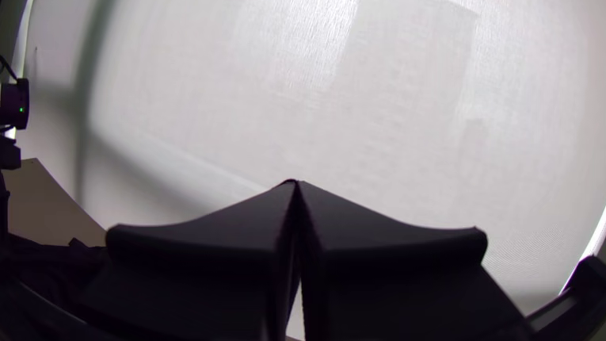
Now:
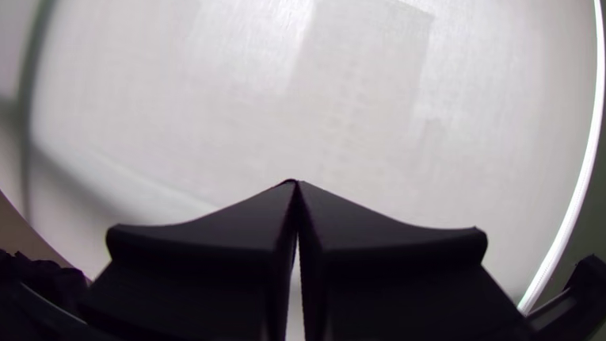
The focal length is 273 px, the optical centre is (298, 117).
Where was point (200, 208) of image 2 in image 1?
hidden
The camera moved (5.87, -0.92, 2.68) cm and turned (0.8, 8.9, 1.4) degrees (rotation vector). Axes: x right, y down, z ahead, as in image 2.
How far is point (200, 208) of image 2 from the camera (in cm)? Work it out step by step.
Match in image 1: hidden, so can't triangulate
Depth ≈ 40.7 cm
